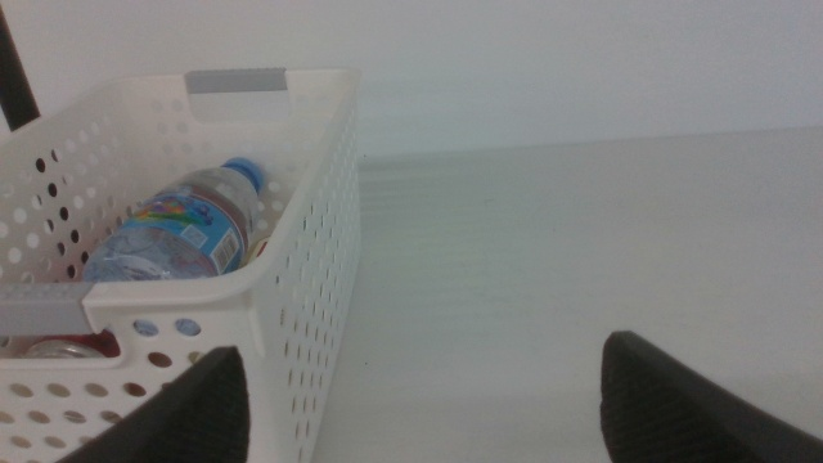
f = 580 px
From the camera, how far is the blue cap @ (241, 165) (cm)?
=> 43.9
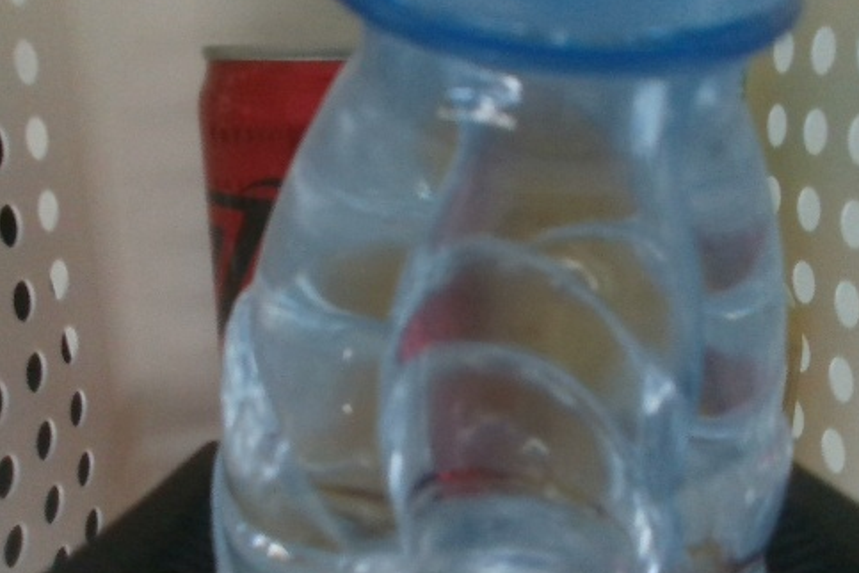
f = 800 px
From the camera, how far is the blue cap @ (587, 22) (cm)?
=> 22.8
